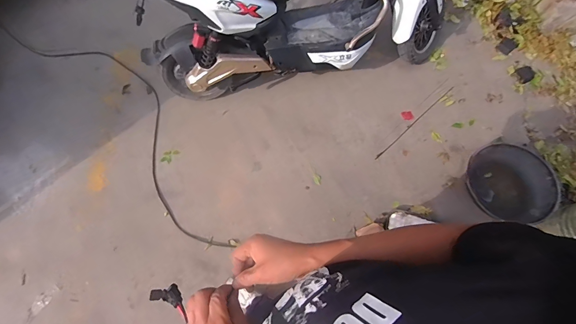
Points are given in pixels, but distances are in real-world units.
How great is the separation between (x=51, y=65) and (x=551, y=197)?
2651 millimetres

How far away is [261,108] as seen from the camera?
1.639m

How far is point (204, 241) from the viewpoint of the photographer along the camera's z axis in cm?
147.2

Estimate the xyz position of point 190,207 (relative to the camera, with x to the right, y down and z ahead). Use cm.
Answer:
(-47.7, 22.2, 154.0)

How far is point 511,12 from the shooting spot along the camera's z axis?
189.0 centimetres

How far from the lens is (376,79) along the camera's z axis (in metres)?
1.733

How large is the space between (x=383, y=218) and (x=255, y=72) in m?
0.919

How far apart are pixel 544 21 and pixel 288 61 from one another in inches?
58.46

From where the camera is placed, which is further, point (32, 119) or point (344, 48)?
point (32, 119)

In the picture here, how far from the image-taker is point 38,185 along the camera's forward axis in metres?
1.589

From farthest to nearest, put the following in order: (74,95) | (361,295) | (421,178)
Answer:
1. (74,95)
2. (421,178)
3. (361,295)

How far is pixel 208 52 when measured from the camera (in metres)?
1.420

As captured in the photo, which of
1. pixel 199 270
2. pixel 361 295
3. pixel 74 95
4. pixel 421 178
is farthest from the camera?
pixel 74 95

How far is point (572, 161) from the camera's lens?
1602mm

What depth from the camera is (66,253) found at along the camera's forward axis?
1468 millimetres

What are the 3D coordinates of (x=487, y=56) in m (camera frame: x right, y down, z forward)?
(1.108, -0.586, 1.817)

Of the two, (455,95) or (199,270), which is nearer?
(199,270)

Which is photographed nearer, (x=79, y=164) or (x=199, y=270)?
(x=199, y=270)

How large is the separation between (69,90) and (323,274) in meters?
1.965

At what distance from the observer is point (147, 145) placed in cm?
165.7

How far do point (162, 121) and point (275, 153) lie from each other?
64.4cm

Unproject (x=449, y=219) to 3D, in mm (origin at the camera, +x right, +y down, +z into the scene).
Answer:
(732, 259, 1470)

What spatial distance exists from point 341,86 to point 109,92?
4.187 ft
